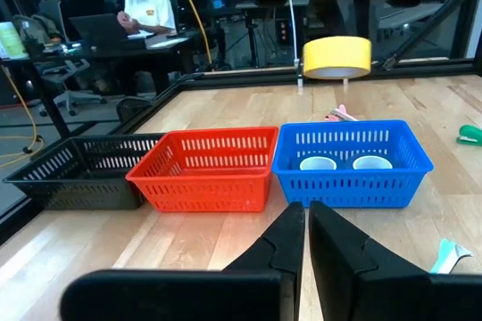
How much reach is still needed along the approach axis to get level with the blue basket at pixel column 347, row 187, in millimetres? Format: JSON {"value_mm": 170}
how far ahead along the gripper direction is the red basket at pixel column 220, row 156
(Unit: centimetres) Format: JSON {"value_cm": 28.0}
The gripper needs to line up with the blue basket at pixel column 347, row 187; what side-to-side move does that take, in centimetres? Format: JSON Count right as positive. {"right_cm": 6.0}
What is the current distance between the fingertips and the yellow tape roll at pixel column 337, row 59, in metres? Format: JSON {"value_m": 0.188}
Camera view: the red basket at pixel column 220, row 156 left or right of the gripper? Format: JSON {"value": "left"}
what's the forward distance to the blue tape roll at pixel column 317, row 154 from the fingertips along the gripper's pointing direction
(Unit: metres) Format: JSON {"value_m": 0.269}
